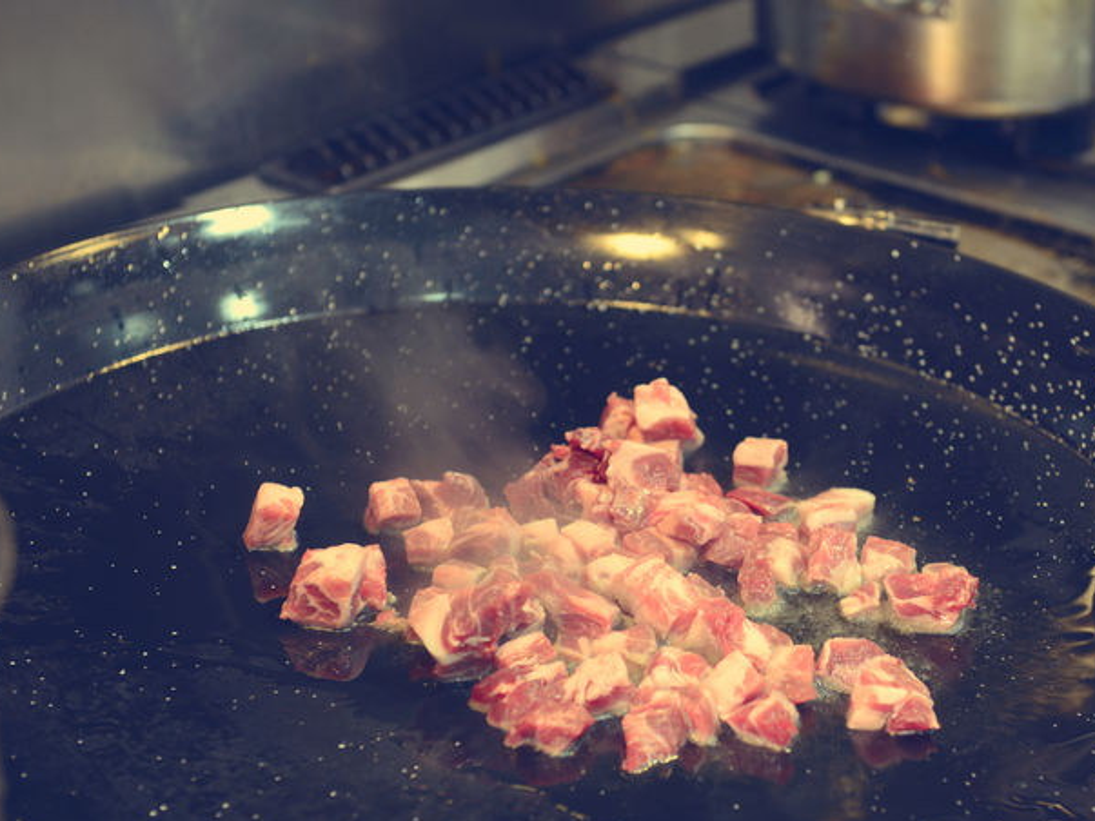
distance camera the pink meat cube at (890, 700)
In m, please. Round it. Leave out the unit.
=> 0.70
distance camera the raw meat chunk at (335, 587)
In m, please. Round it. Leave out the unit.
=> 0.74
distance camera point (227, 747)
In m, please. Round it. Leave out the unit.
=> 0.69
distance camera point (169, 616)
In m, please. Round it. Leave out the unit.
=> 0.74
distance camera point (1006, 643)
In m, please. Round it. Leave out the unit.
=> 0.75
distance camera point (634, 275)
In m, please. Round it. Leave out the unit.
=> 0.93
